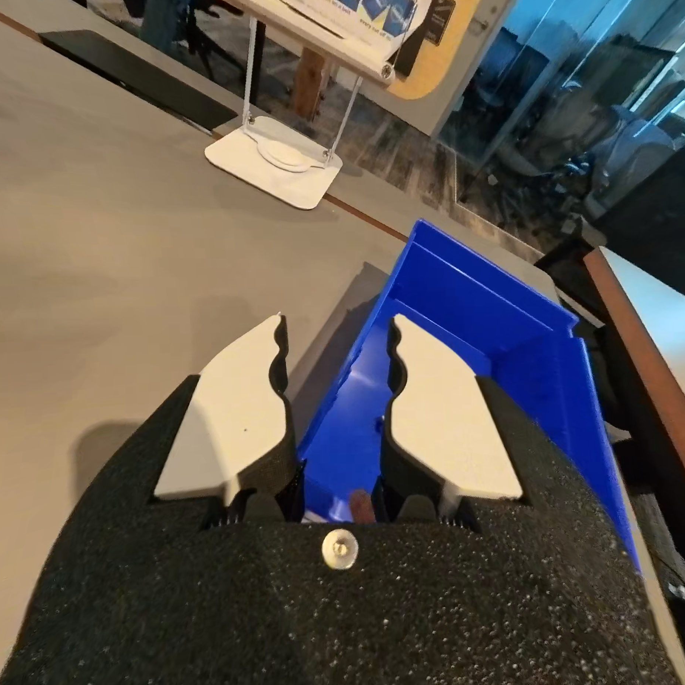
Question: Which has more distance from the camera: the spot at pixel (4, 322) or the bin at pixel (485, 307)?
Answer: the bin at pixel (485, 307)

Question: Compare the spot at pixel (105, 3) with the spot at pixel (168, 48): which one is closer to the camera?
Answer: the spot at pixel (168, 48)

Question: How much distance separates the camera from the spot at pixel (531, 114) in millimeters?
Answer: 2838 mm

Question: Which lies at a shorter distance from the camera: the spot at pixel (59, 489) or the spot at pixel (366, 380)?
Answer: the spot at pixel (59, 489)

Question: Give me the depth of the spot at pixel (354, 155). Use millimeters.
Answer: 2244 mm

